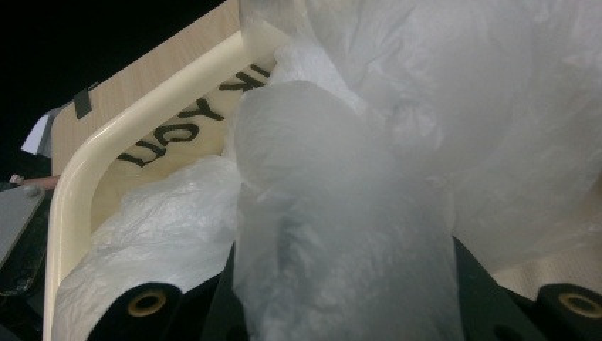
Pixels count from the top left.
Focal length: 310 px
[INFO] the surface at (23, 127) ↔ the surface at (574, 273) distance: 71 inches
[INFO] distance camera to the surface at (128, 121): 4 inches
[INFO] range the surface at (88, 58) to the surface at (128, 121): 52 inches
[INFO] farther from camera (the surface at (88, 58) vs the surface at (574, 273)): the surface at (88, 58)
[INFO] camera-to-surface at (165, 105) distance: 4 inches
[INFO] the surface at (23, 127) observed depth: 52 inches
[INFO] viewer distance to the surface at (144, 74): 14 inches
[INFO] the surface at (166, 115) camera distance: 5 inches
